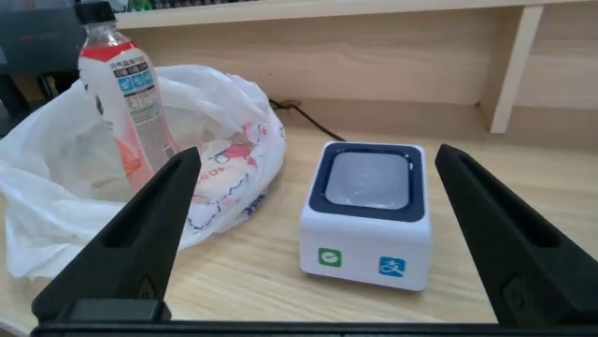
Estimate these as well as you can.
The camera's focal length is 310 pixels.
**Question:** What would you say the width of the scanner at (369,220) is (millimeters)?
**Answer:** 89 mm.

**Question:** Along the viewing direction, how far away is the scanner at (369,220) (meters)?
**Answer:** 0.214 m.

